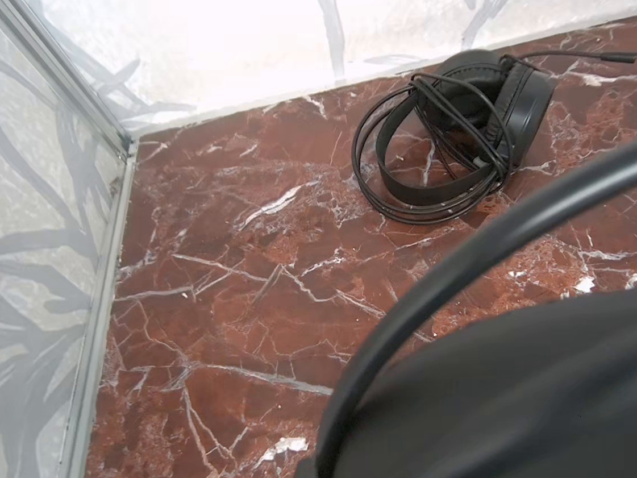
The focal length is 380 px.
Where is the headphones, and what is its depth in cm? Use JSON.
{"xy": [478, 105], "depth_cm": 43.3}
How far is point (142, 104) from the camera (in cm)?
62.5
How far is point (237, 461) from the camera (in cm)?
37.9
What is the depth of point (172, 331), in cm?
45.6
